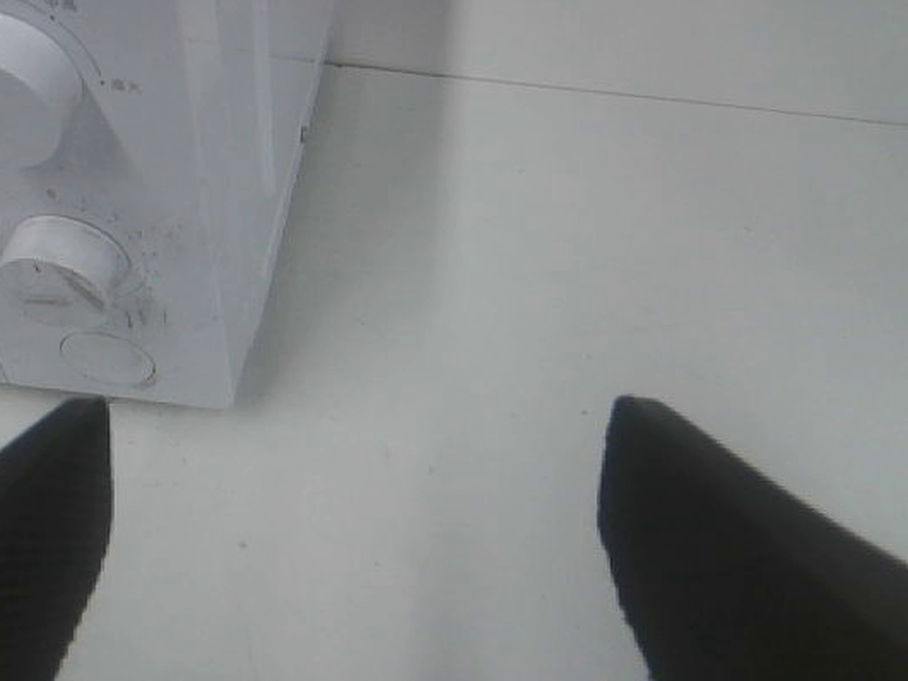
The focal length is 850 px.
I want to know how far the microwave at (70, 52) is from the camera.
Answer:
0.218 m
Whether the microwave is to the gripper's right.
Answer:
no
